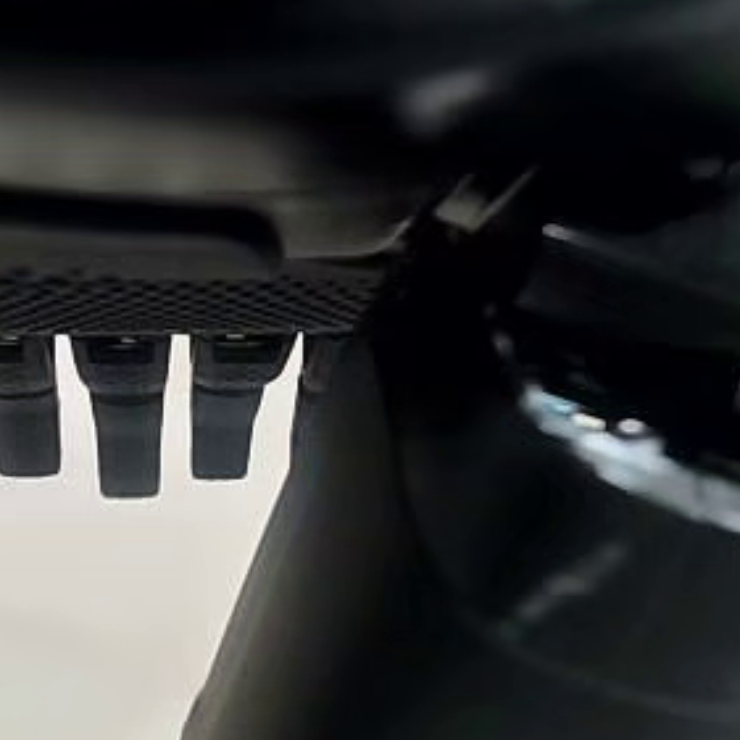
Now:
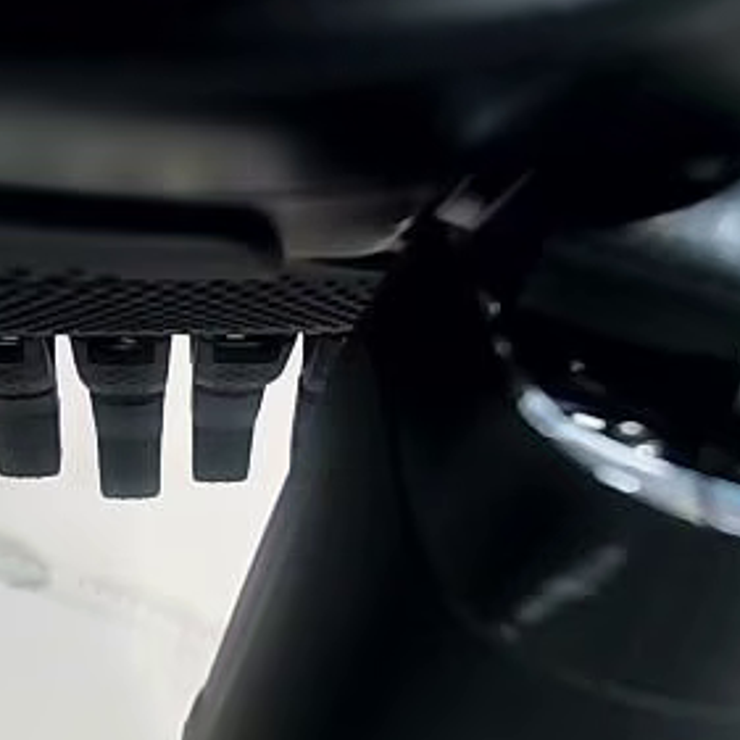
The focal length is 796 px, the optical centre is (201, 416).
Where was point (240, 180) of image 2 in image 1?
on the gripper
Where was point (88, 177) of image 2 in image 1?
on the gripper
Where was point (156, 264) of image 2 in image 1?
on the gripper
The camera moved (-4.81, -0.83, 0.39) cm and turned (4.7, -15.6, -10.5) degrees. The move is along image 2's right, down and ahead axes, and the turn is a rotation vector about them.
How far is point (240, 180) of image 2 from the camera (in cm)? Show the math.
Same point in image 1: it moves with the camera, so can't triangulate
Estimated depth ≈ 6.1 cm
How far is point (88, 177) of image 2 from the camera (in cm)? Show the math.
Same point in image 1: it moves with the camera, so can't triangulate
Estimated depth ≈ 6.1 cm
